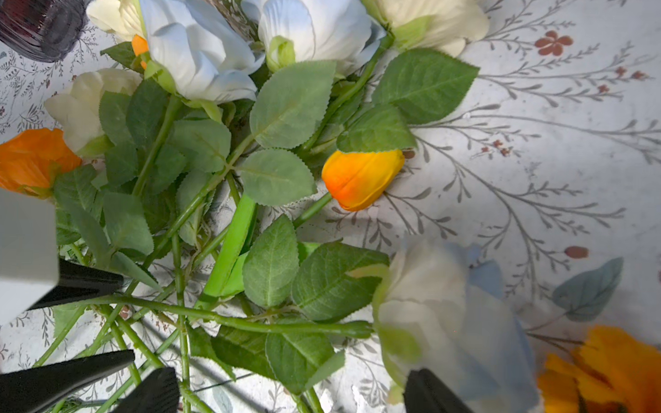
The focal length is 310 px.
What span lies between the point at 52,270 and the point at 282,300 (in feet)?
0.35

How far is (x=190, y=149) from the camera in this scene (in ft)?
0.62

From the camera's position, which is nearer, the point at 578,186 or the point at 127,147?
the point at 578,186

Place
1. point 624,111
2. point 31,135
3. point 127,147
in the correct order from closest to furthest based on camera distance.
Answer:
point 624,111 → point 127,147 → point 31,135

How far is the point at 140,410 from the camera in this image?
0.07 meters

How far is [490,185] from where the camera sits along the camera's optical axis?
17.7 centimetres

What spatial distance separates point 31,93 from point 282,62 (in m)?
0.41

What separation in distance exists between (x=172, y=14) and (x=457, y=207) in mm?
178

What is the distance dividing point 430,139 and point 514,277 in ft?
0.27

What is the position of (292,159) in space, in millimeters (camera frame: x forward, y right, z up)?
(180, -23, 26)

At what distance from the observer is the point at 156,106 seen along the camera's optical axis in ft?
0.65

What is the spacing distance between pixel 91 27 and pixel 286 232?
375 millimetres

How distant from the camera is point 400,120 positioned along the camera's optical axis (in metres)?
0.16

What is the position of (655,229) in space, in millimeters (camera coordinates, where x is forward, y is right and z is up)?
(154, 142, -10)

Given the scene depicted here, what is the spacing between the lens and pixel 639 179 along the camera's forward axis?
159mm

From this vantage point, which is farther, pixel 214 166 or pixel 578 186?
pixel 214 166

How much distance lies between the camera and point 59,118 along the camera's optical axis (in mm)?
232

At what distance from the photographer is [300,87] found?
0.563 ft

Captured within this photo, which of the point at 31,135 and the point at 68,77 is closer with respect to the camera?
the point at 31,135

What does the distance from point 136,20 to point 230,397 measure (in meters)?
0.29

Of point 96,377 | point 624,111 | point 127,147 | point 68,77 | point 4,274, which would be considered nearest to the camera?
point 4,274

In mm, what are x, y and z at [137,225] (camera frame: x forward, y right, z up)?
(169, -115, -11)

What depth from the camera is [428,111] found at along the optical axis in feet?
0.60
